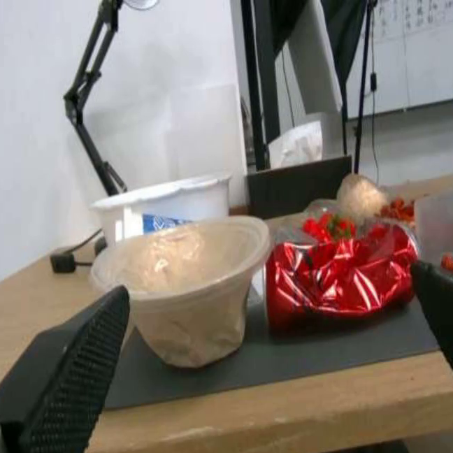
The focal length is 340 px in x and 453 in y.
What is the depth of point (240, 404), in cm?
21.8
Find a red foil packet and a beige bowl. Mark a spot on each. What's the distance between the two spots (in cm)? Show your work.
Red foil packet: pixel (344, 278), depth ≈ 27.8 cm
Beige bowl: pixel (187, 275), depth ≈ 35.1 cm
Offset across the image ≈ 14.0 cm
Depth offset = 35.1 − 27.8 = 7.3 cm
Distance = √(offset across the image² + depth offset²) = √(14.0² + 7.3²) = 15.8 cm
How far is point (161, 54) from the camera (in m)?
0.762
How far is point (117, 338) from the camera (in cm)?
10.8
